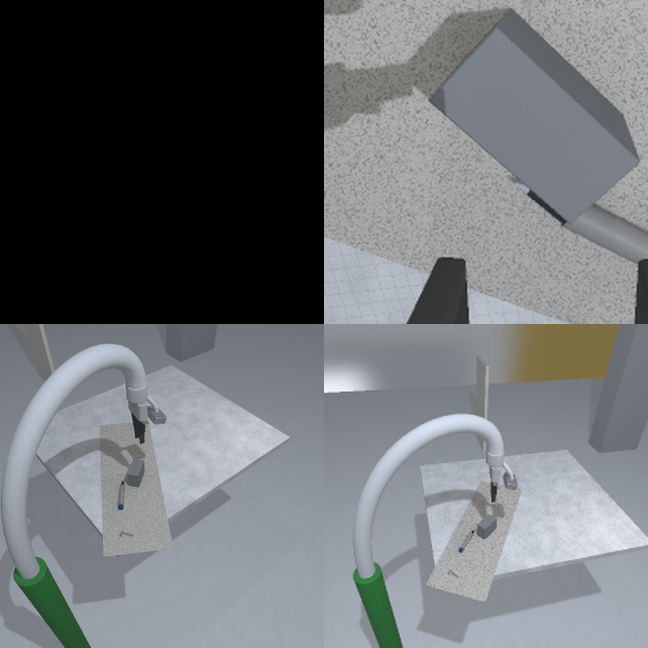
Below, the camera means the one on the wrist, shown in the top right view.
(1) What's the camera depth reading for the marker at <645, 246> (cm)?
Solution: 26.0 cm.
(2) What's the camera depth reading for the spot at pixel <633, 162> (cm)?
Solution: 19.5 cm.
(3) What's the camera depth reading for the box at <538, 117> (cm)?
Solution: 19.3 cm.
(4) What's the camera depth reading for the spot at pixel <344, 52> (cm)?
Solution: 25.7 cm.
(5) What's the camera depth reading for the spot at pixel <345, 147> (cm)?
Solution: 27.9 cm.
